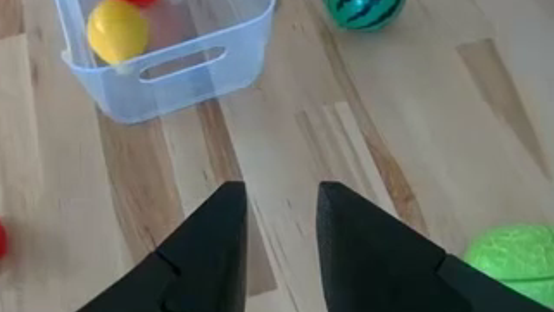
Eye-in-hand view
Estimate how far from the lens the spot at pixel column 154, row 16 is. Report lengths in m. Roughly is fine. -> ~0.44 m
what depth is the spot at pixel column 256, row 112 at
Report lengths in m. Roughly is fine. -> ~0.40 m
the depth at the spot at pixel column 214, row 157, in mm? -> ~385 mm
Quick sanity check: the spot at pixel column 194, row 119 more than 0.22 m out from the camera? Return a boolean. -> true
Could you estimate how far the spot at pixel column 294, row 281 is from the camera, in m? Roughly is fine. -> ~0.35 m
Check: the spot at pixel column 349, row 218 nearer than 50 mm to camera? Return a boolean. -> false
